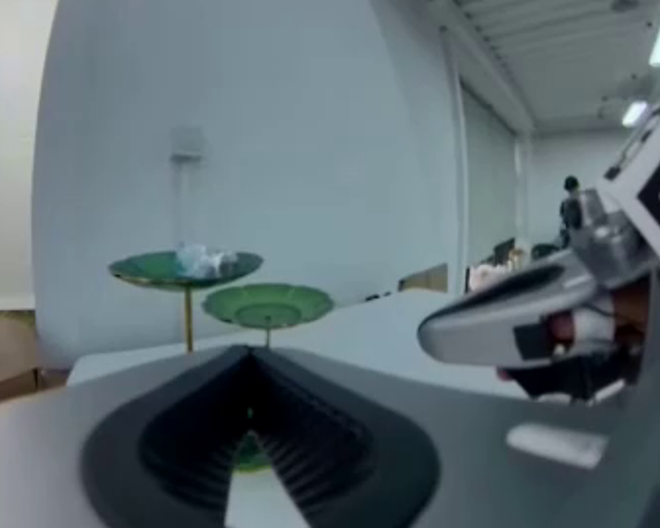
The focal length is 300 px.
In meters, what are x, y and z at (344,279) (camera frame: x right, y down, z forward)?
(0.058, 0.062, 1.199)

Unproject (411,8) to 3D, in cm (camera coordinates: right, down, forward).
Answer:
(62.8, -155.1, 148.9)

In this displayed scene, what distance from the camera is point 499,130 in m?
3.884

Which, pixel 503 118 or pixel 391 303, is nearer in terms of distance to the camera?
pixel 391 303

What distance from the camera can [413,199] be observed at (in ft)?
5.103

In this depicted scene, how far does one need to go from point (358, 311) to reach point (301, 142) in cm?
58.1

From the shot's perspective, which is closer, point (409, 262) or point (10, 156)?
point (10, 156)

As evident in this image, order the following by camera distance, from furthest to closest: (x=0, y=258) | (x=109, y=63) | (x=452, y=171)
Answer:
(x=452, y=171) → (x=0, y=258) → (x=109, y=63)

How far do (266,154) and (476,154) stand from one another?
9.639 ft

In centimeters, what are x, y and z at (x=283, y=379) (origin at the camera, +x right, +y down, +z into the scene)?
(-1.3, 3.7, 9.3)

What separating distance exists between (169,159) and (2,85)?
0.628m

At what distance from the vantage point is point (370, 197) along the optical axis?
1.257 m

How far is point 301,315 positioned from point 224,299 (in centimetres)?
13.2

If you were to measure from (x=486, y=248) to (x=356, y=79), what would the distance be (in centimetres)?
301.3

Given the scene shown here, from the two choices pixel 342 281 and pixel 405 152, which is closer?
pixel 342 281

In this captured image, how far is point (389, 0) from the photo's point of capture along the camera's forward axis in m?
1.292

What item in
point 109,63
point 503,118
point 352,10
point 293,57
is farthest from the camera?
point 503,118

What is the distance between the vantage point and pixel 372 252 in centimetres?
131.4

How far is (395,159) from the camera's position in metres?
1.385

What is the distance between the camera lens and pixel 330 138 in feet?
3.390

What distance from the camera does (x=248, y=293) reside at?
20.40 inches

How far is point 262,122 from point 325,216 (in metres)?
0.404

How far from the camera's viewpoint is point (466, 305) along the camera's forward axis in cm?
20.7
